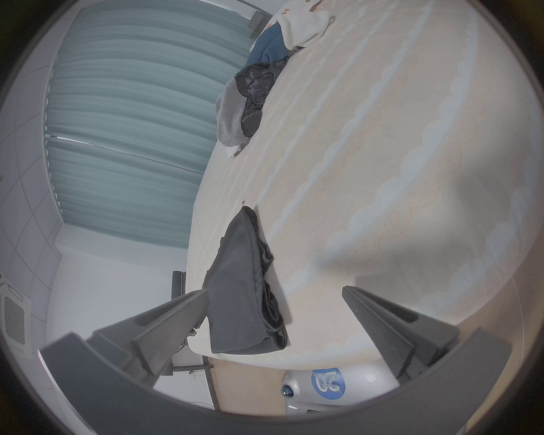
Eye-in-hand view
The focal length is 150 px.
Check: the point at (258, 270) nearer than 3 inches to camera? No.
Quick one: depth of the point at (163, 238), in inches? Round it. About 85 inches.
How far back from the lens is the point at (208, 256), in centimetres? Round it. About 48 centimetres.
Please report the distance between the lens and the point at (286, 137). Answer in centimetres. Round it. About 22 centimetres.
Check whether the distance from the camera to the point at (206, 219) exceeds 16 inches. Yes.
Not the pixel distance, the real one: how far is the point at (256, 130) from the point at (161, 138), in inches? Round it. About 60 inches.
